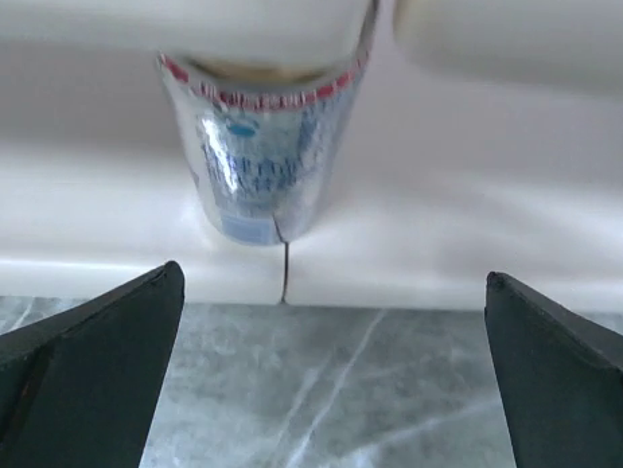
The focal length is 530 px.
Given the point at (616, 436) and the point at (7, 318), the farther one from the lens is the point at (7, 318).
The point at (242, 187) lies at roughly 159 millimetres from the camera.
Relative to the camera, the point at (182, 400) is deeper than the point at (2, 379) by 160 millimetres.
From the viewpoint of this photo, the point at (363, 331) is 255 millimetres away.
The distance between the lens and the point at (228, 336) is 248 millimetres.
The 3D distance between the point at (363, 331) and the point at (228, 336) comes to 64 millimetres.
